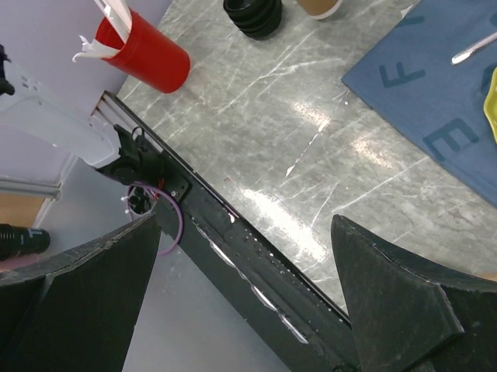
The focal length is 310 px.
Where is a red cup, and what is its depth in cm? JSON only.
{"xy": [149, 56], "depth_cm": 57.1}
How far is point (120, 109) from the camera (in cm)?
74.2
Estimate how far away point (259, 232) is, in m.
0.53
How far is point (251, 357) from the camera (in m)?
0.49
